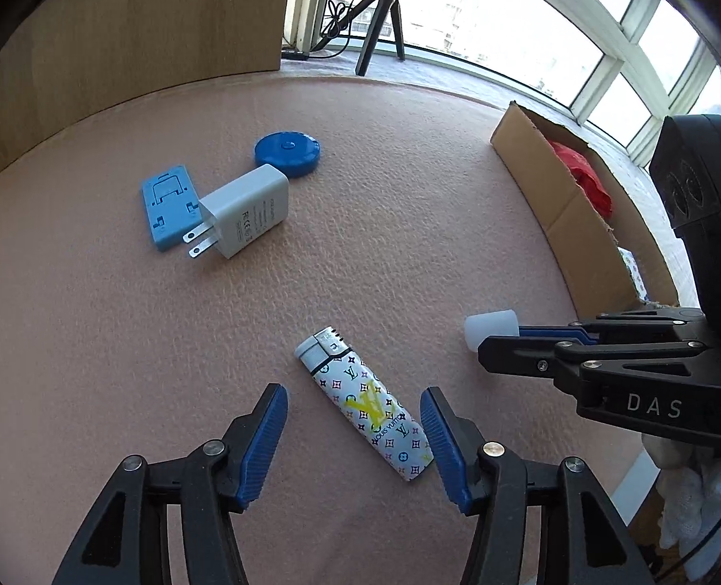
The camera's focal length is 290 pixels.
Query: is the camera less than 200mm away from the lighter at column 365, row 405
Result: yes
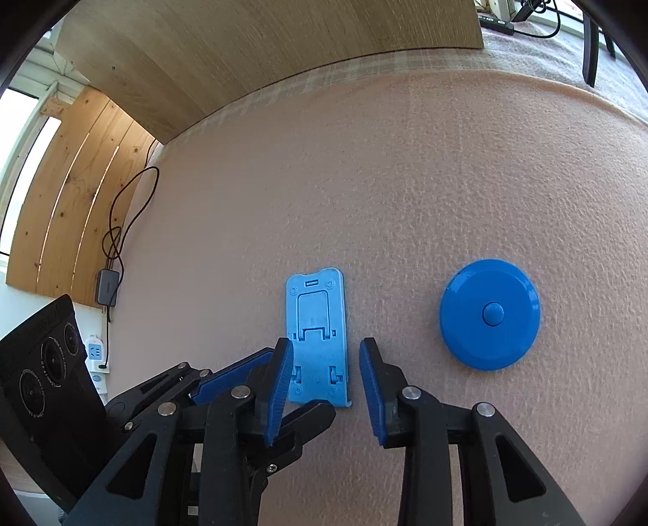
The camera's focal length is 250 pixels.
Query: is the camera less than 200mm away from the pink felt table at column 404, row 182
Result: yes
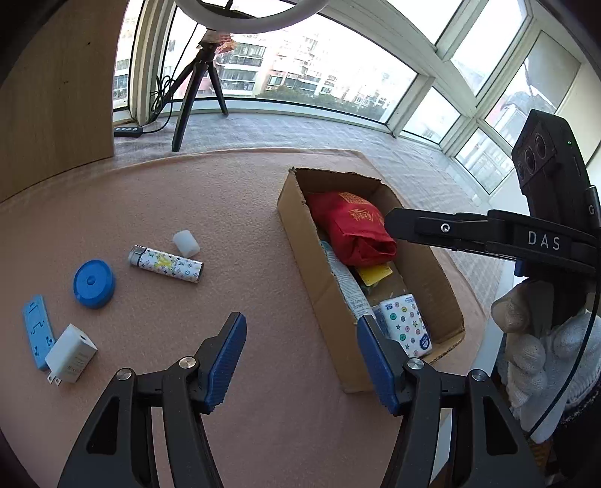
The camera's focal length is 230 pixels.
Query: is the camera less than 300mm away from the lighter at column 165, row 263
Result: yes
